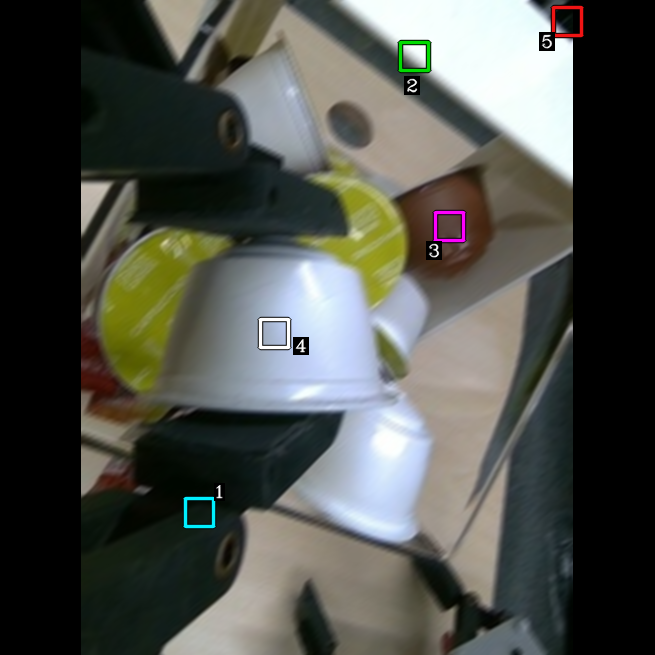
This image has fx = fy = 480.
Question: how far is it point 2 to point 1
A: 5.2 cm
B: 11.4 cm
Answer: B

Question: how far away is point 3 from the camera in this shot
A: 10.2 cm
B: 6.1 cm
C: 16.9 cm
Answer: C

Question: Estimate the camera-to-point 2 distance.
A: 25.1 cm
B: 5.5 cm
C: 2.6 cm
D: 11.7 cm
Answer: D

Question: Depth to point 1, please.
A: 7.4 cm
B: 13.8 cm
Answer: A

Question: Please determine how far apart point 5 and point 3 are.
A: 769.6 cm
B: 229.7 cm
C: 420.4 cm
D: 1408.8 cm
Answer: B

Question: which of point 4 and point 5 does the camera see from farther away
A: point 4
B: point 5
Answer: B

